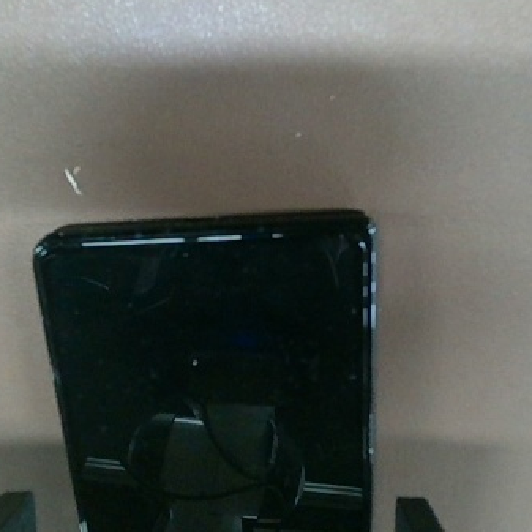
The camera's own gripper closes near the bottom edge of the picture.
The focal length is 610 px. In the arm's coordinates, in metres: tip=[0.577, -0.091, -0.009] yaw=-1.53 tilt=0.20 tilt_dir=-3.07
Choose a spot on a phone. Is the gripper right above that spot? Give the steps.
Phone: at (210, 341)
Spot straight below the gripper: (221, 510)
Offset right in the image ≈ 0.000 m
Offset up in the image ≈ 0.057 m
Image right, in the arm's axes = (cos(yaw), sin(yaw)) = (cos(-1.53), sin(-1.53)) = (0.041, -0.999)
Image up, in the arm's axes = (-sin(yaw), cos(yaw)) = (0.999, 0.041)
Move = offset right × image right + offset up × image up = 0.000 × (0.041, -0.999) + 0.057 × (0.999, 0.041) = (0.057, 0.002) m
New position = tip + move = (0.577, -0.091) + (0.057, 0.002) = (0.634, -0.089) m
Length of the move = √(0.057² + 0.002²) = 0.057 m
Lined up (within 0.02 m)? 0.057 ≥ 0.02, so no
